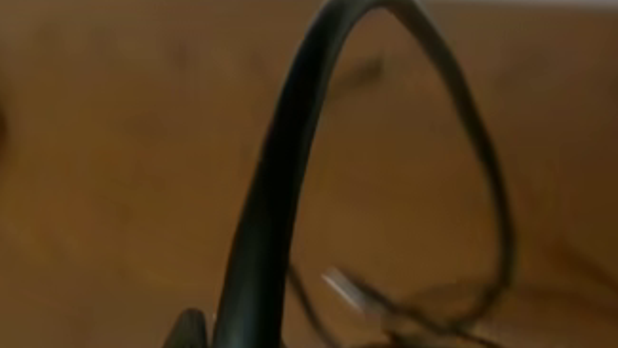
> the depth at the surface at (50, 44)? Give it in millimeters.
728 mm
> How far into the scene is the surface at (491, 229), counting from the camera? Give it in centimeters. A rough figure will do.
53 cm
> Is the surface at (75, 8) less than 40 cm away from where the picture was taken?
no
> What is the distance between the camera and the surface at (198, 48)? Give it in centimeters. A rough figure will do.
67 cm
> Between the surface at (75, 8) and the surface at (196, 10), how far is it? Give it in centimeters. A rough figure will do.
18 cm
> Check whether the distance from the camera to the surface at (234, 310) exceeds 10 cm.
no
